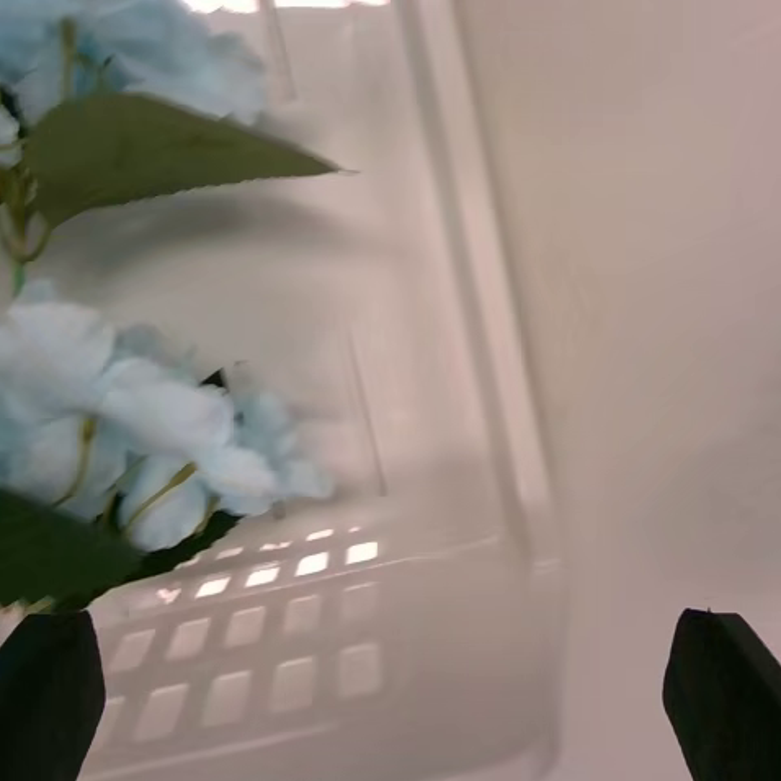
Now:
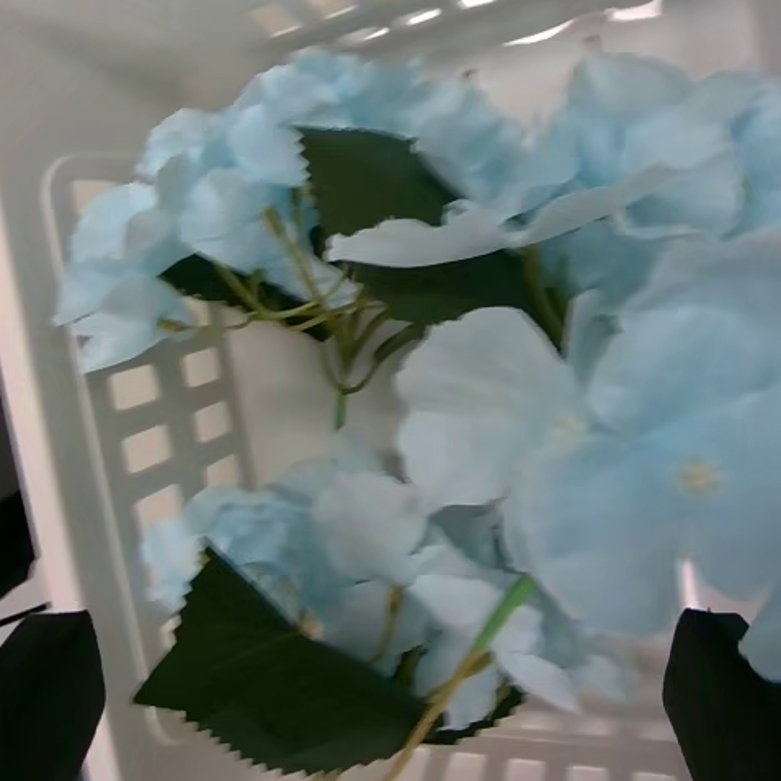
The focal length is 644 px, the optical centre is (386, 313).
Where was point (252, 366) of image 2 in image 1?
out of view
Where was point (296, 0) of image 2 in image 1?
out of view
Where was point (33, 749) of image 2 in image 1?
on the gripper
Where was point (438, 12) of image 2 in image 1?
out of view
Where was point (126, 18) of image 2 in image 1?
out of view
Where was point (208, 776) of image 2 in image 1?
out of view
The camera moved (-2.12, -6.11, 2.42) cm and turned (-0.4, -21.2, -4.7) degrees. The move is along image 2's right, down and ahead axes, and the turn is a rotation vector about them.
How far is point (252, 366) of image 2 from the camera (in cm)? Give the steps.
Match in image 1: out of view, so can't triangulate
Estimated depth: about 30.4 cm
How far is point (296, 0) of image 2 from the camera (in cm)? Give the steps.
Match in image 1: out of view, so can't triangulate
Estimated depth: about 24.1 cm
